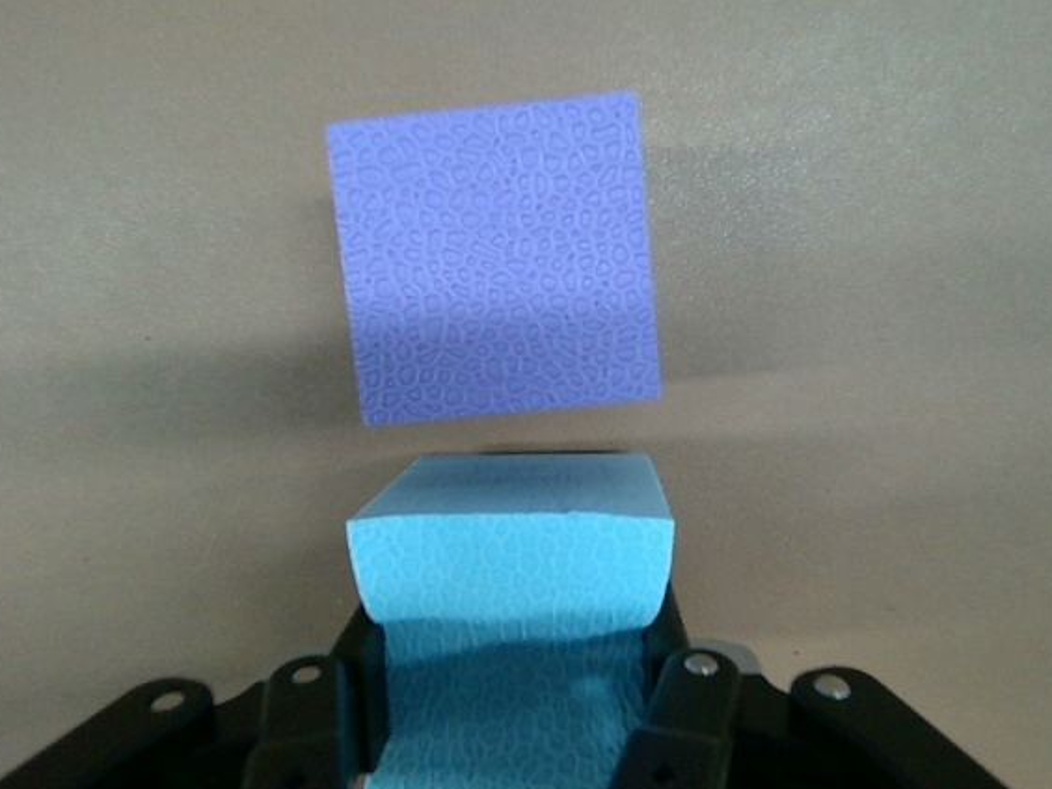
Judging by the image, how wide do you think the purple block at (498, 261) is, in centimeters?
5.6 cm.
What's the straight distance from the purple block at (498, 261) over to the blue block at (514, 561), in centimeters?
5.5 cm.
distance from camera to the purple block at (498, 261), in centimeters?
13.0 cm.
